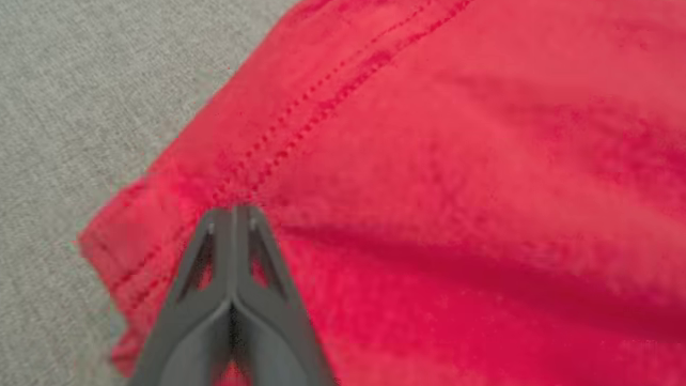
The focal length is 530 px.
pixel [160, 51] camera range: 17 centimeters
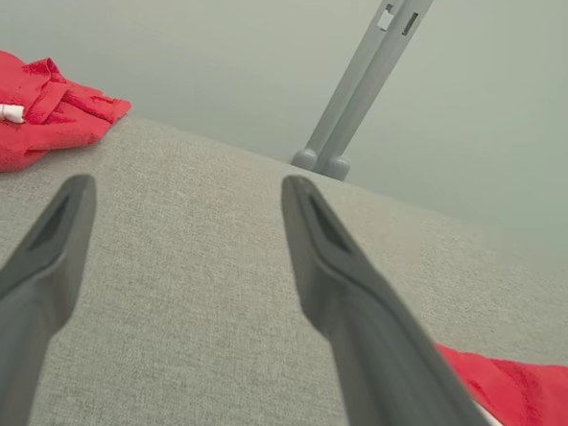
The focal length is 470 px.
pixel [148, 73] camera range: 67 centimeters
